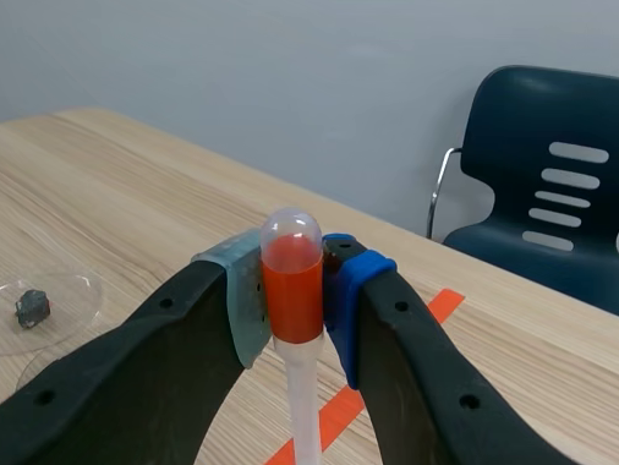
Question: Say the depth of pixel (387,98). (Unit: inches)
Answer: Maybe 41.1 in.

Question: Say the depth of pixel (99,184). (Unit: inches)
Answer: Maybe 22.1 in.

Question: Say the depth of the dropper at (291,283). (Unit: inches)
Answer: Maybe 3.9 in.

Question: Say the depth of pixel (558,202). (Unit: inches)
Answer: Maybe 38.5 in.

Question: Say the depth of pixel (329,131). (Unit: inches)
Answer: Maybe 43.2 in.

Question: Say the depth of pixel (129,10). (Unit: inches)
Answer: Maybe 37.4 in.

